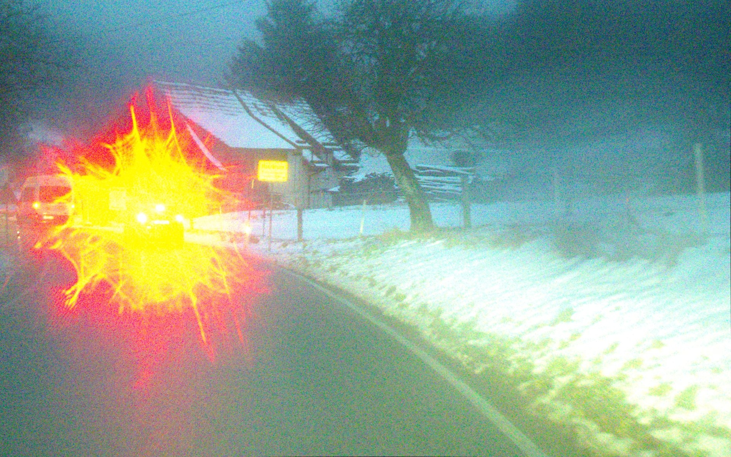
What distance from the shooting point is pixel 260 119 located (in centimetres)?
4059

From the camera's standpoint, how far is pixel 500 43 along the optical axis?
27895 mm

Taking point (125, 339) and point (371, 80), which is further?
point (371, 80)

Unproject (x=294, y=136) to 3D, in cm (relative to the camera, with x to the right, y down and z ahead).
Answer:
(-215, -270, 4073)

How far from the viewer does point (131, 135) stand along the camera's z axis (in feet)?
253

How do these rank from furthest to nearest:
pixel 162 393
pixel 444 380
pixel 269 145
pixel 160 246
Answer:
pixel 160 246
pixel 269 145
pixel 444 380
pixel 162 393

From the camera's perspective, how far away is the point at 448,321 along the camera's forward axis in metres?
15.3

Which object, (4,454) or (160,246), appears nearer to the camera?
(4,454)

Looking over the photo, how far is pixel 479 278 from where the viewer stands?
18.0 metres

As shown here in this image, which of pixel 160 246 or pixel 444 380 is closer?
pixel 444 380

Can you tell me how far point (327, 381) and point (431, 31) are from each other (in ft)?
56.1

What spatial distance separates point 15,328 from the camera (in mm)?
17158

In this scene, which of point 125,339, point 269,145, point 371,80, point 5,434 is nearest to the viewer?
point 5,434

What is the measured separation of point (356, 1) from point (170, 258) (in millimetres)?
18493

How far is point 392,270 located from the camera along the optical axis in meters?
23.6

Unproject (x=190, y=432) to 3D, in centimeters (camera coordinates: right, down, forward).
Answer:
(-119, 143, 904)

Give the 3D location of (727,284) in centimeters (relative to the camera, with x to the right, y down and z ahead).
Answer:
(302, 50, 1082)

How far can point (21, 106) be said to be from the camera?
48043mm

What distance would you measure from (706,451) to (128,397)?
5.34 metres

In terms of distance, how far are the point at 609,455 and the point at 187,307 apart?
43.6 ft

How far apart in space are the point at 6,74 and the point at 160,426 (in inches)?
1338

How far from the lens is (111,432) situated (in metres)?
8.82

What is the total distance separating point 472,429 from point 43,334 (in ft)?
28.0
